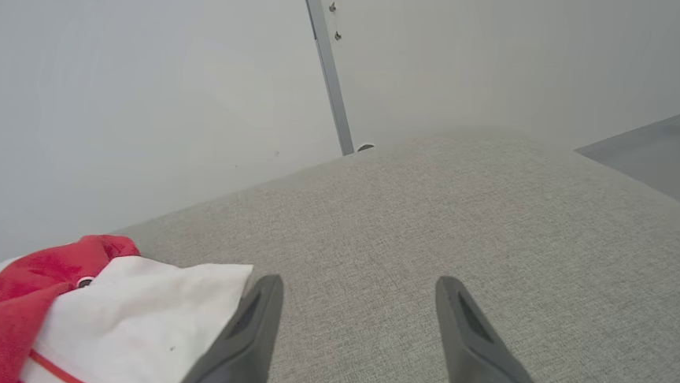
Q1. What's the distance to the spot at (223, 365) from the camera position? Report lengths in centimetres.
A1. 7.8 centimetres.

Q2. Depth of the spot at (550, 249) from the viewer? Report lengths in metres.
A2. 0.233 metres.

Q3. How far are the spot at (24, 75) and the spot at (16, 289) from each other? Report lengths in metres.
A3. 0.374 metres.

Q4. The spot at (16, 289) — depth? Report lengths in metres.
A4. 0.220 metres.

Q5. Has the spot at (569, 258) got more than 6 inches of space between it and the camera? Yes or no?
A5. Yes.

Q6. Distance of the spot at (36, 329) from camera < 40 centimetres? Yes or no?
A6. Yes.

